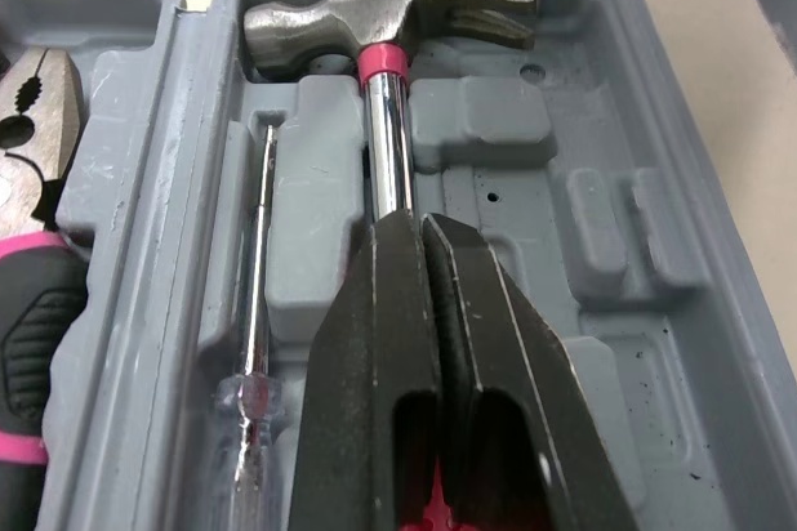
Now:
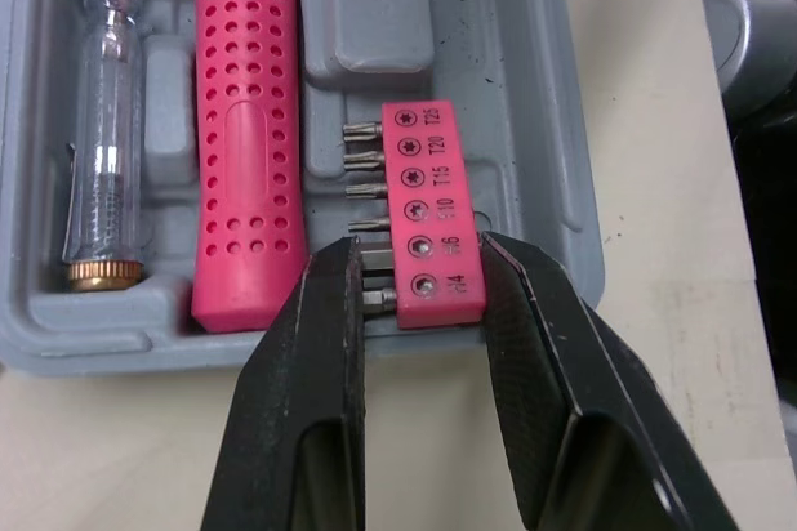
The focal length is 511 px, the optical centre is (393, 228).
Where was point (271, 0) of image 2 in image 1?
hidden
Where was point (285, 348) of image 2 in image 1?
on the gripper
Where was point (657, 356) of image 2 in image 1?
out of view
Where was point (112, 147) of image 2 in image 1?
out of view
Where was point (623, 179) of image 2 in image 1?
out of view
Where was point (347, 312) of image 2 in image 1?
on the gripper
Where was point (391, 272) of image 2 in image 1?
moved
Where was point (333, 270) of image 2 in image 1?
on the gripper
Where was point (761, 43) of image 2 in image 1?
out of view
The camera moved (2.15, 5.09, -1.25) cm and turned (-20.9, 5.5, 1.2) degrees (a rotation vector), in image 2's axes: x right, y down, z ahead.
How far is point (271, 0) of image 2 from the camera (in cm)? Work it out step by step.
Match in image 1: hidden, so can't triangulate
Depth: about 11.4 cm
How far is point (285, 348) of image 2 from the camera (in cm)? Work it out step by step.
Match in image 1: it moves with the camera, so can't triangulate
Depth: about 6.5 cm
